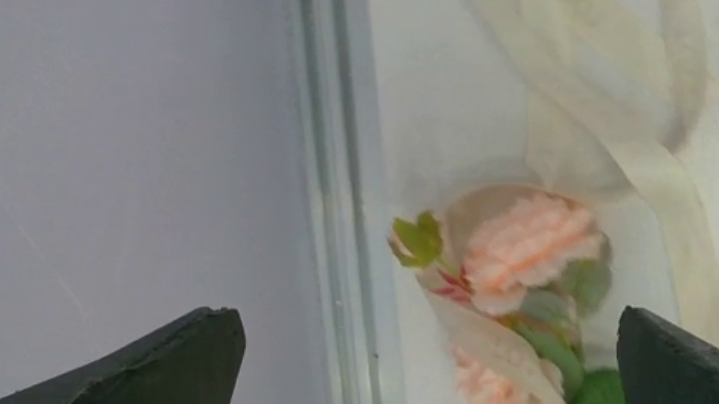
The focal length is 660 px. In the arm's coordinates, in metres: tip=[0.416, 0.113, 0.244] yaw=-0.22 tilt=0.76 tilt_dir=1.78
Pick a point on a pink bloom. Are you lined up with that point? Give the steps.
Pink bloom: pixel (522, 246)
Spot straight below the gripper: (574, 233)
Error right in the image ~ -0.023 m
Error up in the image ~ -0.006 m
Image right, in the arm's axes = (cos(yaw), sin(yaw)) = (cos(-0.22), sin(-0.22)) = (0.976, -0.218)
Image up, in the arm's axes = (-sin(yaw), cos(yaw)) = (0.218, 0.976)
Move = error right * image right + error up * image up = -0.023 * (0.976, -0.218) + (-0.006) * (0.218, 0.976) = (-0.024, -0.001) m
Goal = tip + move = (0.416, 0.113) + (-0.024, -0.001) = (0.392, 0.112) m
Length of the move = sqrt((-0.024)**2 + (-0.001)**2) = 0.024 m
Lined up (within 0.02 m)? 0.024 >= 0.02, so no
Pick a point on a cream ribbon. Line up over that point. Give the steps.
Cream ribbon: pixel (567, 9)
Spot straight below the gripper: (574, 233)
Error right in the image ~ -0.016 m
Error up in the image ~ 0.114 m
Image right, in the arm's axes = (cos(yaw), sin(yaw)) = (cos(-0.22), sin(-0.22)) = (0.976, -0.218)
Image up, in the arm's axes = (-sin(yaw), cos(yaw)) = (0.218, 0.976)
Move = error right * image right + error up * image up = -0.016 * (0.976, -0.218) + 0.114 * (0.218, 0.976) = (0.009, 0.115) m
Goal = tip + move = (0.416, 0.113) + (0.009, 0.115) = (0.425, 0.228) m
Length of the move = sqrt(0.009**2 + 0.115**2) = 0.115 m
Lined up to begin with (within 0.02 m)? 0.115 >= 0.02, so no
